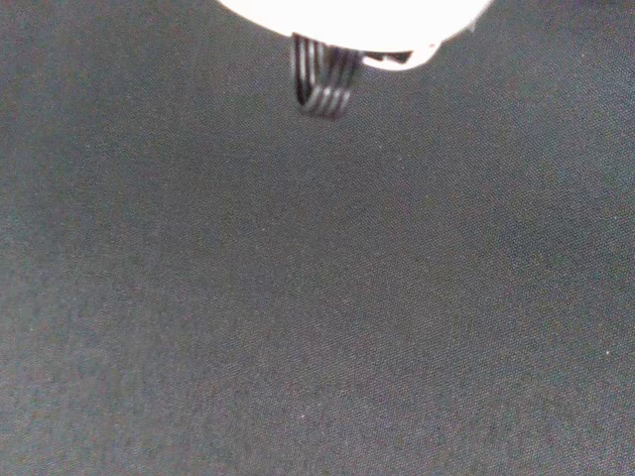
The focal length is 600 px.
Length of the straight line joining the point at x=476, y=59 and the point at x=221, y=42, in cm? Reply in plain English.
Best guess: 8.6 centimeters.
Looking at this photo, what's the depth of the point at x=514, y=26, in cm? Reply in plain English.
Its depth is about 19.8 centimeters.
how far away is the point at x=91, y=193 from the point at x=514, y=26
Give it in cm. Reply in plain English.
roughly 15.2 centimeters
